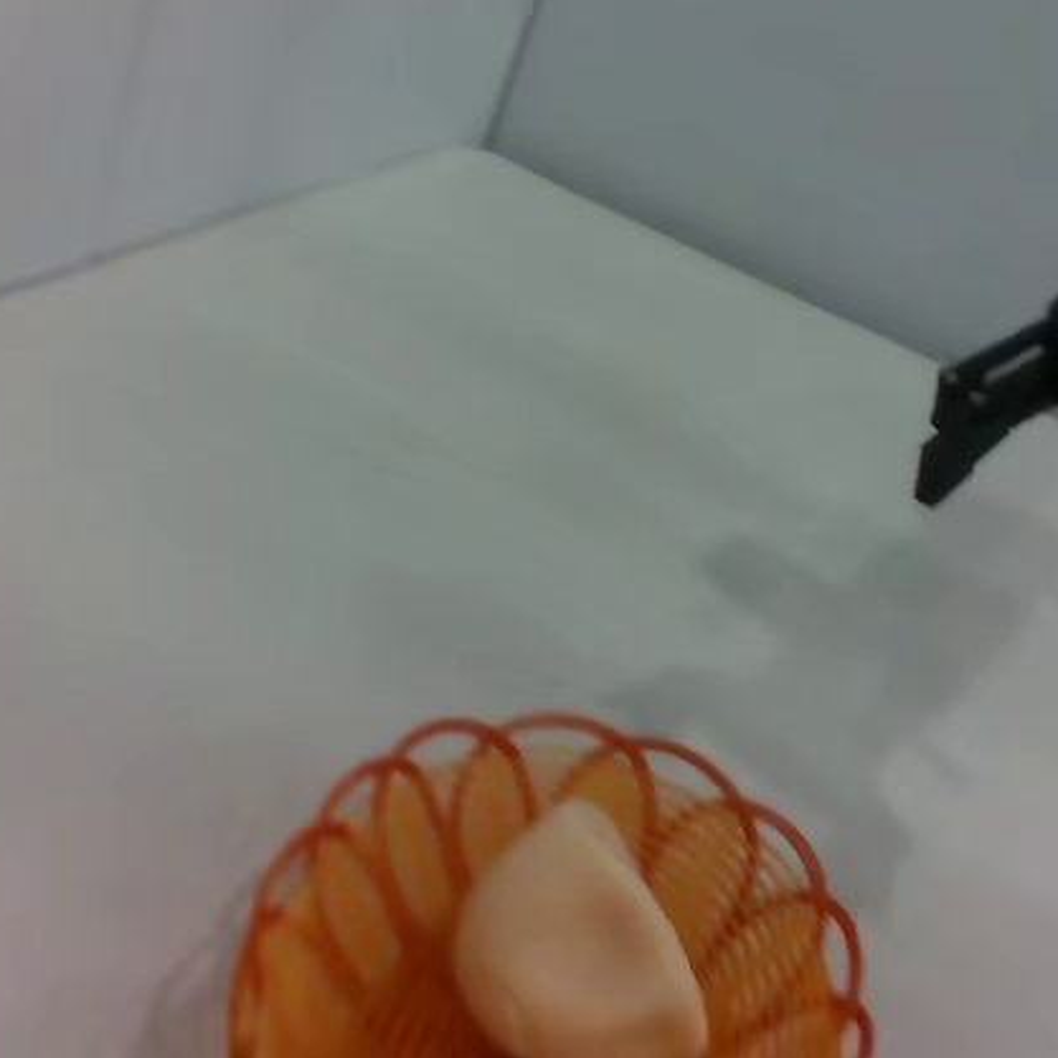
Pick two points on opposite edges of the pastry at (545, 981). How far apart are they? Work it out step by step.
True span ~ 4.6 cm
Edge pixels: (475, 1021), (663, 916)
Span in pixels = sqrt((663 - 475)**2 + (1021 - 916)**2) = 215 px
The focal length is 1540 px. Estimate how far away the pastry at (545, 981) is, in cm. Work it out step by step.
Distance = focal length * true span / span in pixels = 1540 * 4.6 / 215 = 32.9 cm
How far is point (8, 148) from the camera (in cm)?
54.9
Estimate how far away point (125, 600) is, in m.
0.47
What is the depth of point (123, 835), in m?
0.39
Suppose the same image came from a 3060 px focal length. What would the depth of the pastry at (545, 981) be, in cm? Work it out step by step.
Distance = focal length * true span / span in pixels = 3060 * 4.6 / 215 = 65.5 cm
